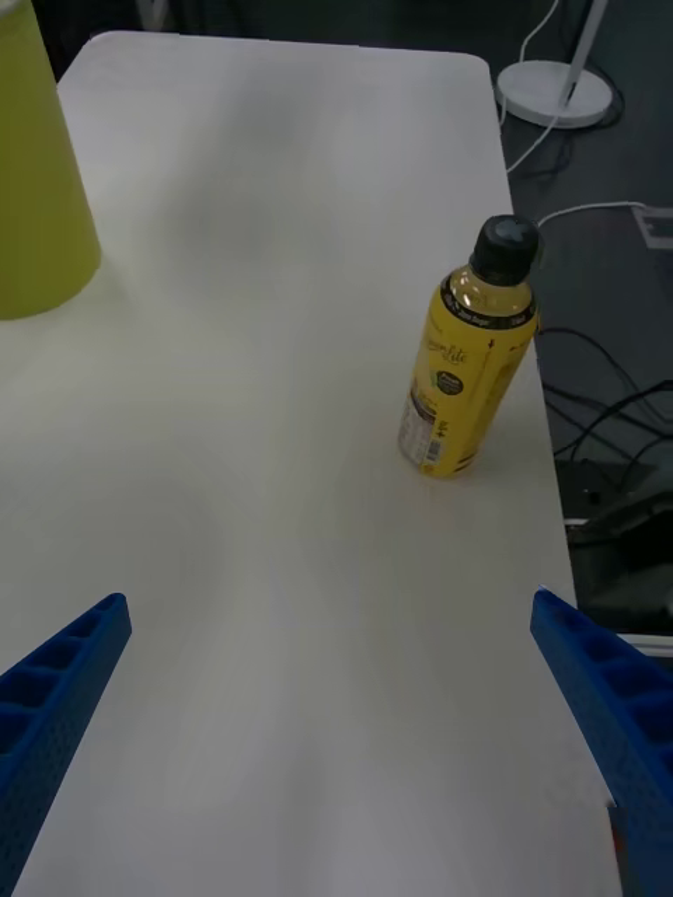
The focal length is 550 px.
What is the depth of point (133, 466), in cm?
43.7
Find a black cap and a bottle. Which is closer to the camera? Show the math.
Black cap: pixel (504, 250), depth ≈ 27.3 cm
Bottle: pixel (477, 328), depth ≈ 30.2 cm
Compare the depths: 27.3 < 30.2
Answer: black cap
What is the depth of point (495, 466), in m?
0.445
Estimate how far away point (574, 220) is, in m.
1.806
